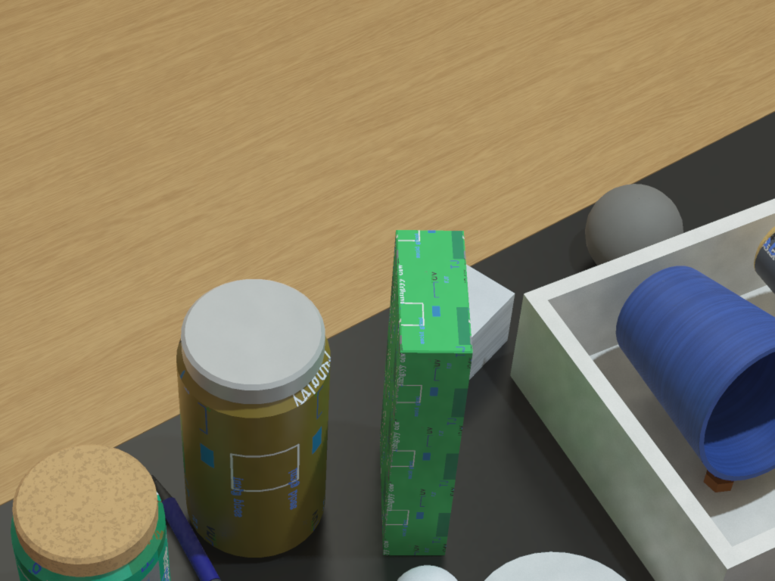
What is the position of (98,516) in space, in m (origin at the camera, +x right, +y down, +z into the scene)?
(-0.136, 0.106, 0.816)

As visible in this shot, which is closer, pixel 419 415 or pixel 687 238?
pixel 419 415

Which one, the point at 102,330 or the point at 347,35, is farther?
the point at 347,35

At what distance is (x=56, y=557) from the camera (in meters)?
0.802

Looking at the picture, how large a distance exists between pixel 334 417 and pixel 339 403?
0.011 metres

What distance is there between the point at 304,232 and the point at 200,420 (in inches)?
48.85

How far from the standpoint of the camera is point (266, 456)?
0.869 m

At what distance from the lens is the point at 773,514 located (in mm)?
977

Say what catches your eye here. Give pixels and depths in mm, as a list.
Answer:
- box [424, 389]: 838 mm
- cup [698, 362]: 919 mm

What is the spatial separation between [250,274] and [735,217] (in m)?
1.083

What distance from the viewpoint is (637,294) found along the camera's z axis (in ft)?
3.204

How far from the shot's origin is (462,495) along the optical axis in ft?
3.212

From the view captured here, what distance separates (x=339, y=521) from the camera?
964 mm

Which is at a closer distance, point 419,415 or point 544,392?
point 419,415

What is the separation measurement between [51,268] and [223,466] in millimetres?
1205

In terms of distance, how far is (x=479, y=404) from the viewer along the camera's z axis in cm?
102.1

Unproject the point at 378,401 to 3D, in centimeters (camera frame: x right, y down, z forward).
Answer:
(-0.5, 6.5, 101.9)

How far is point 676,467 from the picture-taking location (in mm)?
995
